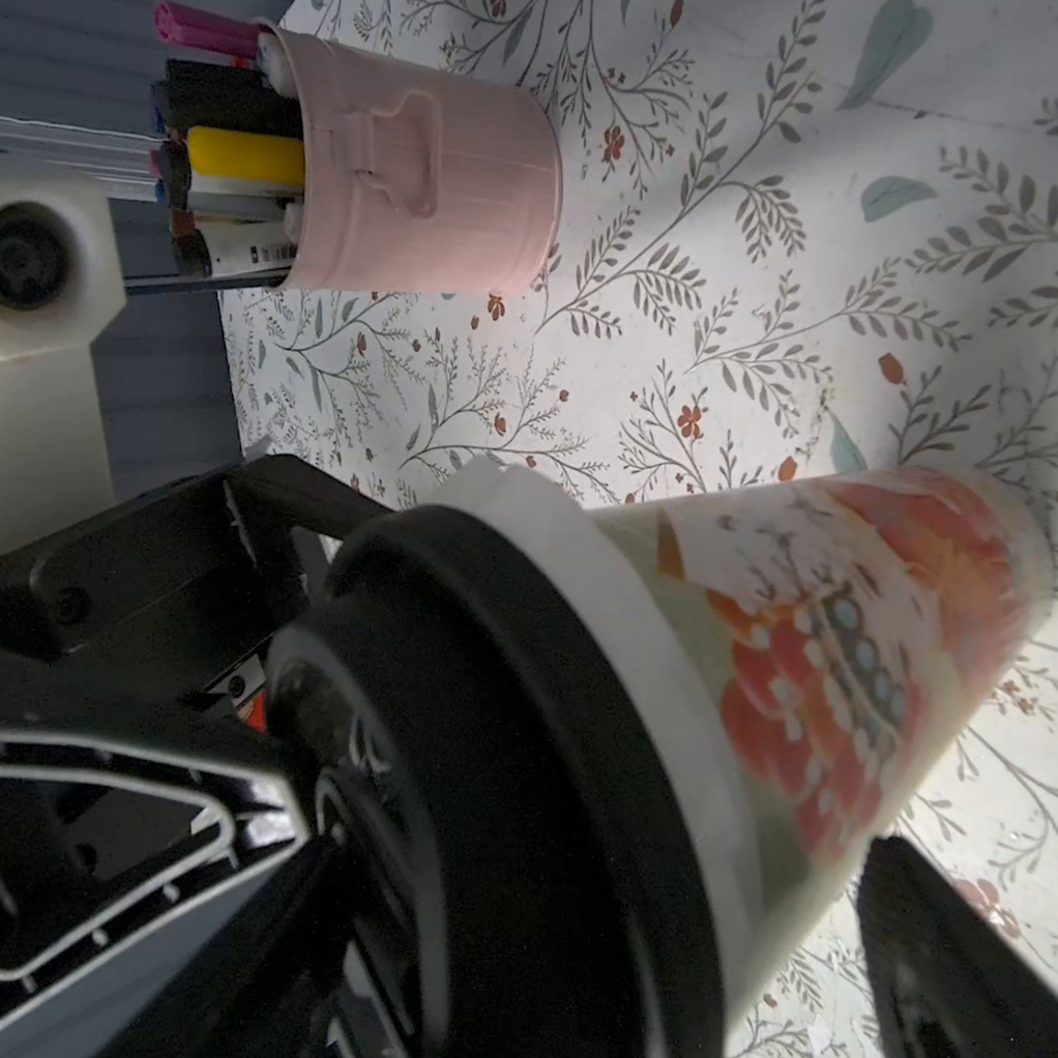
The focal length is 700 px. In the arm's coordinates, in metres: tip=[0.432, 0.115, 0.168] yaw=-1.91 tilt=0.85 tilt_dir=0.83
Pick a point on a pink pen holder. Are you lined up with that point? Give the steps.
Pink pen holder: at (430, 150)
Going straight down, the gripper lands at: (1015, 604)
Gap right in the picture ≈ -0.202 m
Gap up in the picture ≈ 0.141 m
Picture right, in the arm's axes = (cos(yaw), sin(yaw)) = (cos(-1.91), sin(-1.91)) = (-0.333, -0.943)
Picture up, in the arm's axes = (-sin(yaw), cos(yaw)) = (0.943, -0.333)
Move = gap right × picture right + gap up × picture up = -0.202 × (-0.333, -0.943) + 0.141 × (0.943, -0.333) = (0.200, 0.144) m
Target = tip + move = (0.432, 0.115) + (0.200, 0.144) = (0.632, 0.259) m
Distance to move = √(0.200² + 0.144²) = 0.246 m
Lined up (within 0.02 m)? 0.246 ≥ 0.02, so no
